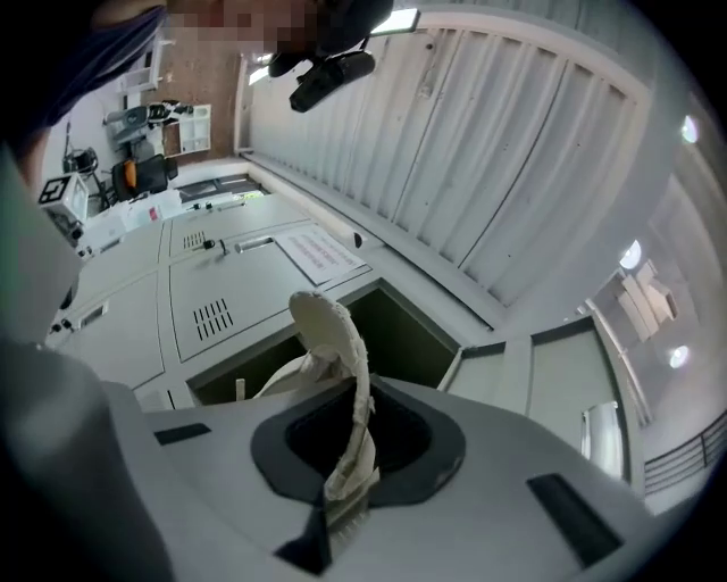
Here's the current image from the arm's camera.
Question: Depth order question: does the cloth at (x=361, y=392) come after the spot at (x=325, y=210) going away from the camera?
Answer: no

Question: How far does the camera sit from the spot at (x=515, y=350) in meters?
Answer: 0.216m

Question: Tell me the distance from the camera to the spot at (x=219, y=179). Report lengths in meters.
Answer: 2.610m

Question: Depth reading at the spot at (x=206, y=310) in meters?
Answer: 0.236m

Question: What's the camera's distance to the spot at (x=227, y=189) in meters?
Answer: 2.420m

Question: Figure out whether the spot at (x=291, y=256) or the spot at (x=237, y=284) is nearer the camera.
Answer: the spot at (x=237, y=284)

